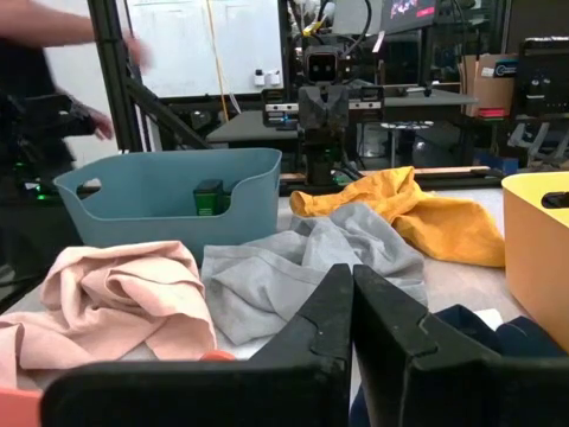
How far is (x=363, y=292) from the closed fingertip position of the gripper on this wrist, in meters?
0.024

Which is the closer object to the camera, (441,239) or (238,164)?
(441,239)

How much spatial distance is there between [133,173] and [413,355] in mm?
633

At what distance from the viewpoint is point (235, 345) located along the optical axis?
359 mm

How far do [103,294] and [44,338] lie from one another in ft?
0.207

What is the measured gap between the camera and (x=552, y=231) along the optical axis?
0.290m

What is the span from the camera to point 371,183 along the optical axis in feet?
2.188

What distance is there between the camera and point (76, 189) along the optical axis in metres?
0.542

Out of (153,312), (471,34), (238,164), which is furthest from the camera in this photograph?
(471,34)

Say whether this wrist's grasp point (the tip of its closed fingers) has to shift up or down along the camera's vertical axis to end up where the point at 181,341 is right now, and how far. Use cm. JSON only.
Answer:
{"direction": "down", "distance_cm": 9.7}

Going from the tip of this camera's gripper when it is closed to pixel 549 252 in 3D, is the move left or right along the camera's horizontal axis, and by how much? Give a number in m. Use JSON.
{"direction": "right", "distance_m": 0.200}

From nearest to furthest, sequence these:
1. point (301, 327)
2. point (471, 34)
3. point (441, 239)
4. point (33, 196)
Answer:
point (301, 327) → point (441, 239) → point (33, 196) → point (471, 34)

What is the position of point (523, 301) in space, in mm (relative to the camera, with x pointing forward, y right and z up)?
(359, 235, -87)

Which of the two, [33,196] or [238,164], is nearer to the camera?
[238,164]

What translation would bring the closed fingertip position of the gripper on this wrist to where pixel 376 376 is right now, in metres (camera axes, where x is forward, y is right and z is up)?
(-0.032, -0.001, -0.014)

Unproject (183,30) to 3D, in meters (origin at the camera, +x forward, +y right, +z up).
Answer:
(3.486, -0.891, 1.624)

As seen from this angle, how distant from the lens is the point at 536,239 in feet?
1.038

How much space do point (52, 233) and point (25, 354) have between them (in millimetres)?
543

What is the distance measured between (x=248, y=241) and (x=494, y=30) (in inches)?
129.57

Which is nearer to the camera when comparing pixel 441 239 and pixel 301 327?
pixel 301 327

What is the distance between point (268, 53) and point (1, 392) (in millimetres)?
3613

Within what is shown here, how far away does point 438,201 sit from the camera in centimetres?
49.0

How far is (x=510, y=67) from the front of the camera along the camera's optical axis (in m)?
2.247

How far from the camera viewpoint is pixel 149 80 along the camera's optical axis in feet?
11.880

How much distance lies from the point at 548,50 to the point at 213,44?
8.631ft

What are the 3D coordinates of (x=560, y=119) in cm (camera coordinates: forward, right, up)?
(224.3, 171.2, 58.6)

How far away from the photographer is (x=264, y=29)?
11.295 feet
